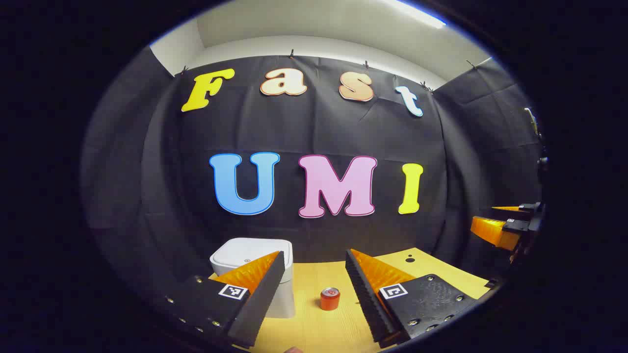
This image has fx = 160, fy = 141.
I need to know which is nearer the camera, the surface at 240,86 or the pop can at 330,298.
The pop can at 330,298 is the nearer one.
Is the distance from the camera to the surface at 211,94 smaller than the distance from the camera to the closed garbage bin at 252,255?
no
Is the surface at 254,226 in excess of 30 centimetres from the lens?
yes
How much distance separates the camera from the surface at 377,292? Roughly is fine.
Somewhere near 7 centimetres.
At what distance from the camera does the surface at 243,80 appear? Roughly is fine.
It's about 62 centimetres away.
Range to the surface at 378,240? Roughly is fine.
It's about 72 centimetres away.
